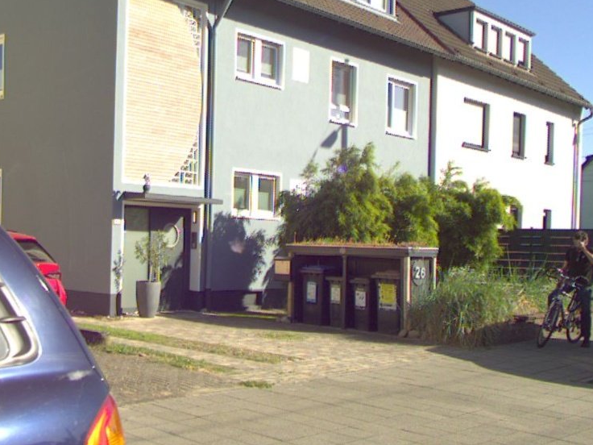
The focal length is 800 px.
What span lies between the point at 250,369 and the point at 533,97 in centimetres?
2210

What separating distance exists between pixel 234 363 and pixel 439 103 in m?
16.0

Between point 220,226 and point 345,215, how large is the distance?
2.69 metres

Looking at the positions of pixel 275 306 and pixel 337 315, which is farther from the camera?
pixel 275 306

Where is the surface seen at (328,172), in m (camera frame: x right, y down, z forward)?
(0.70, -1.14, 19.95)

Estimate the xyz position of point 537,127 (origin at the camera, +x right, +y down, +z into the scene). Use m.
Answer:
(7.78, -2.99, 29.24)

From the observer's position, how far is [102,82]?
14.8m

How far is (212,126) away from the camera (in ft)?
54.6

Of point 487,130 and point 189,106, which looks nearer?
point 189,106

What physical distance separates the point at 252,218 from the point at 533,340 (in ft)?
21.3

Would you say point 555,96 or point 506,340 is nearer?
point 506,340

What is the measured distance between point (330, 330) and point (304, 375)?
14.8ft

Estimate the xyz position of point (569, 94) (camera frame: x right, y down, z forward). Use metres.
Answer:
(9.34, -4.31, 31.37)

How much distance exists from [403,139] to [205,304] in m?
8.60

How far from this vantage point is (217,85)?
1669cm

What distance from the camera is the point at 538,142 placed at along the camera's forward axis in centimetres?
2932

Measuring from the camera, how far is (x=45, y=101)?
15.9 metres

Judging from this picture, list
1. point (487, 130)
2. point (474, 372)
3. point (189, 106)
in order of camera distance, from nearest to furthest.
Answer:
point (474, 372) < point (189, 106) < point (487, 130)

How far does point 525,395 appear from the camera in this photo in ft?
29.1

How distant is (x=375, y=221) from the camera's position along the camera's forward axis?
644 inches

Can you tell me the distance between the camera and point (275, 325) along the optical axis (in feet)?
45.8

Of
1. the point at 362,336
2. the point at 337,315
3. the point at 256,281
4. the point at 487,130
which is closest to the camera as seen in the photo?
the point at 362,336

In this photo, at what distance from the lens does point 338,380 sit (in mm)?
8862
